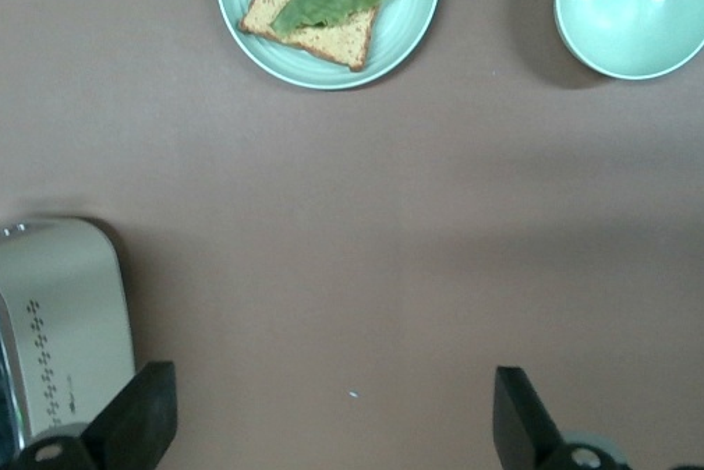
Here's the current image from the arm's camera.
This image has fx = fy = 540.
the blue plate located at (410, 4) lateral displacement (cm):
right 4.6
Fingers up or down in cam image for the blue plate located at (410, 4):
up
the toaster horizontal side vs hand:
left
the blue plate located at (410, 4) camera range (cm):
48.5
camera range to the toaster (cm):
37.8
